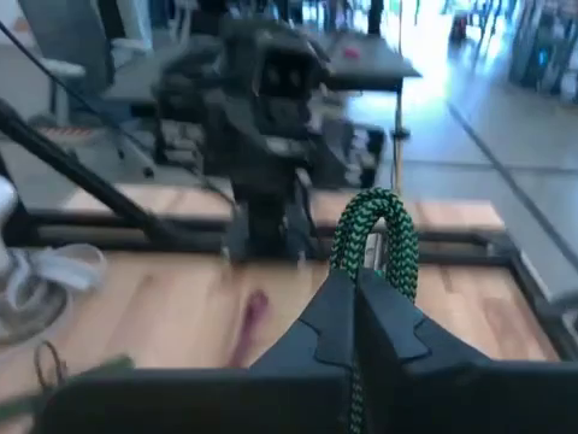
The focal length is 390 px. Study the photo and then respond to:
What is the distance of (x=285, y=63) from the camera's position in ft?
1.02

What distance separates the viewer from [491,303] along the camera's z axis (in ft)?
1.66

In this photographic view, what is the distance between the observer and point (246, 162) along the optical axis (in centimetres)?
29.0

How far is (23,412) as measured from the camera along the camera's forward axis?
38.8cm

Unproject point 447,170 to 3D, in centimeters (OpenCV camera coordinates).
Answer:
(110.6, -32.3, 265.1)

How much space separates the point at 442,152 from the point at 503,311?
2.63 meters

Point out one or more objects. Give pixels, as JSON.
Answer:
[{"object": "green braided cable", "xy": [401, 247]}]

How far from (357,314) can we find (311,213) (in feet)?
1.87

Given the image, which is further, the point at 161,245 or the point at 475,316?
the point at 161,245

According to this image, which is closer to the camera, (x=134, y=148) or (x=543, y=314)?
(x=543, y=314)

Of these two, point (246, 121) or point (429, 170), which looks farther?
point (429, 170)

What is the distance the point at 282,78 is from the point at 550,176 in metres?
2.92

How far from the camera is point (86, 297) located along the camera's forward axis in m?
0.52

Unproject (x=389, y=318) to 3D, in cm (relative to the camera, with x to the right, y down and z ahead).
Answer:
(2.0, 2.0, 7.4)

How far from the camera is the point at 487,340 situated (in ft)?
1.49

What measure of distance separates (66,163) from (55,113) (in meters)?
2.12

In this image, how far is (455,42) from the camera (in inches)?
185.43

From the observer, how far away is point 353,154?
1.073 feet
